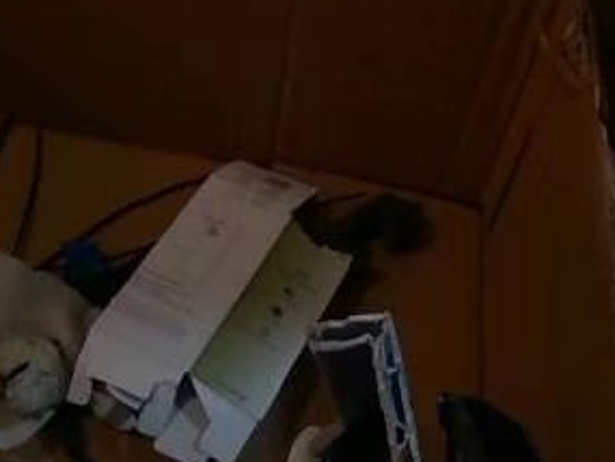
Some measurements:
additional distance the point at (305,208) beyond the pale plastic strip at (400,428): 0.38 metres
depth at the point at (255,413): 0.41 metres
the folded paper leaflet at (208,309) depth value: 0.42 metres
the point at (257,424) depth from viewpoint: 0.41 metres
